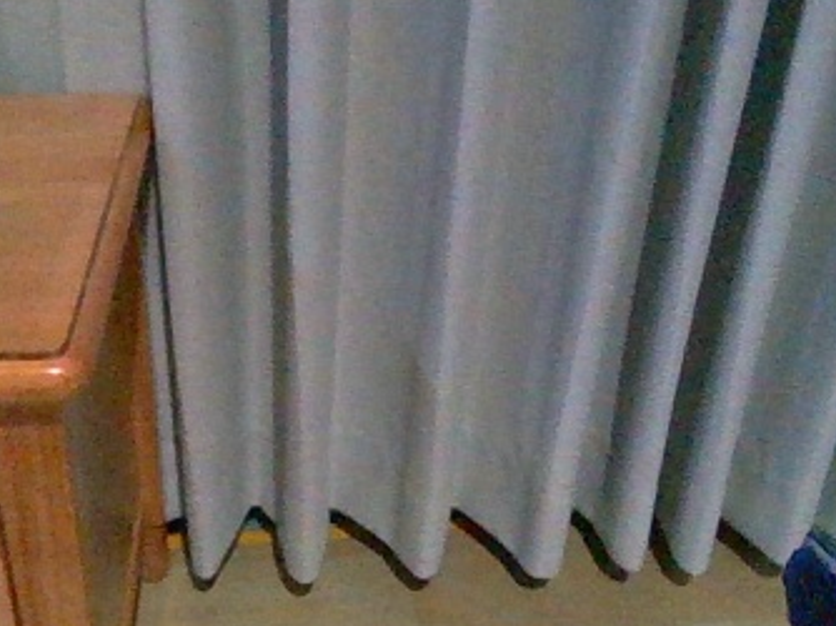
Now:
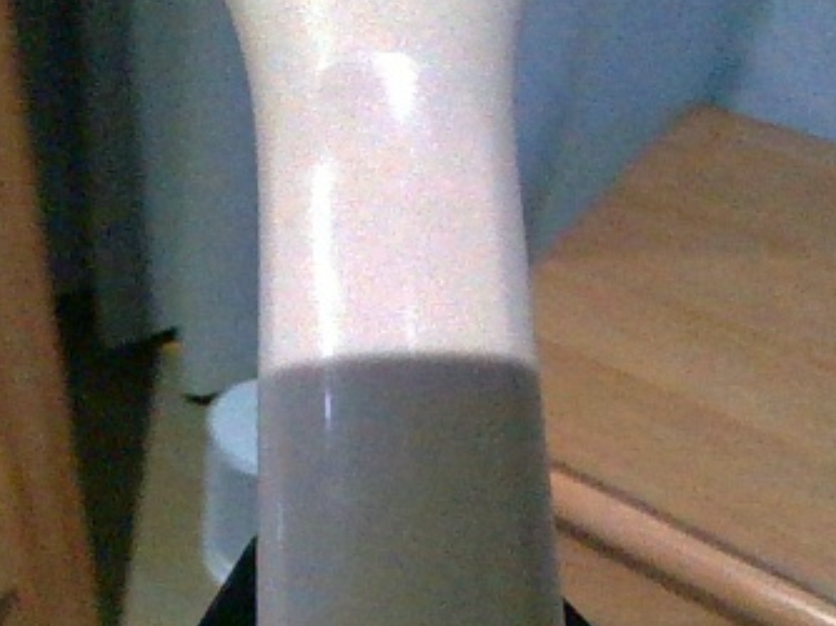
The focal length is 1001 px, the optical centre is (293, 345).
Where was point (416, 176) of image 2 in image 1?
out of view
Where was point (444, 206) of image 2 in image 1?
out of view
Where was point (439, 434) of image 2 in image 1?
out of view
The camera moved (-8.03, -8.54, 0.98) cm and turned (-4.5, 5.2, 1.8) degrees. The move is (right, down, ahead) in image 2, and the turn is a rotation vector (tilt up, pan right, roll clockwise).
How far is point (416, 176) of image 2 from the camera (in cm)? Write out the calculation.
Match in image 1: out of view, so can't triangulate
Depth ≈ 8.1 cm
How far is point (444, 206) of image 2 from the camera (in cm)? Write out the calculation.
Match in image 1: out of view, so can't triangulate
Depth ≈ 8.0 cm
